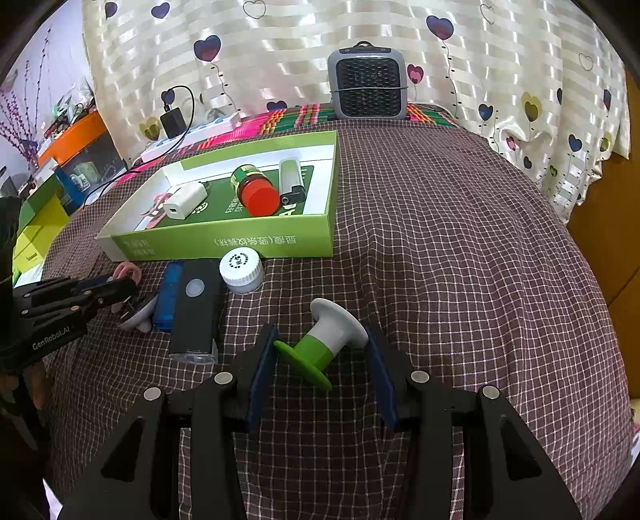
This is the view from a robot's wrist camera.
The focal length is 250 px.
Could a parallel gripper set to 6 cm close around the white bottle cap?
Yes.
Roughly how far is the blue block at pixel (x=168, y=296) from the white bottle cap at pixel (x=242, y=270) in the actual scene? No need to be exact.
Looks like 6 cm.
